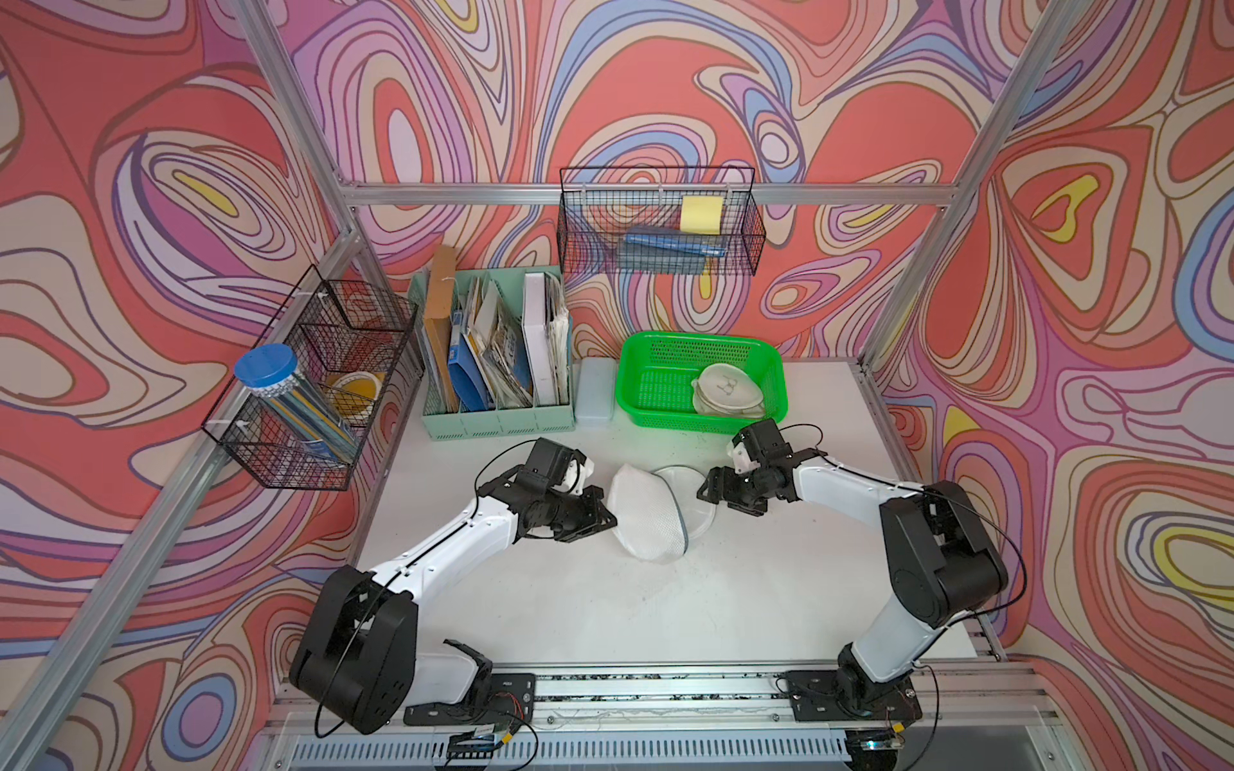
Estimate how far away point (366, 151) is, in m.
0.861
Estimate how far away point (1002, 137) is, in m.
0.821
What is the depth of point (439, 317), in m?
0.847
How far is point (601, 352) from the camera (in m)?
1.242
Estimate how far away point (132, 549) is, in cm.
52.5
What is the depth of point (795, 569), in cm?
89.8
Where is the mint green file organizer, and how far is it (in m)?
(513, 347), 1.045 m
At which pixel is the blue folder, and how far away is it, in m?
(472, 389), 0.973 m
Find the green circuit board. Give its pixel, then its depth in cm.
(479, 743), 72.8 cm
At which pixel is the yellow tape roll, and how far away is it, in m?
(355, 395), 0.714 m
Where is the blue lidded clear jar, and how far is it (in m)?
(271, 372), 0.578 m
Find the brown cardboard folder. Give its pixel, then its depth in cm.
(439, 274), 90.8 cm
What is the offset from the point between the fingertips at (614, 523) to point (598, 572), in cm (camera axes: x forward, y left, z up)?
5.5, 3.2, -10.4
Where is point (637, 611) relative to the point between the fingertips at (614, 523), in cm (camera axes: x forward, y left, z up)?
0.7, -4.1, -15.7
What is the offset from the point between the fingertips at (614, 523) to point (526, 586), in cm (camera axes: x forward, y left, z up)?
3.1, 16.1, -12.2
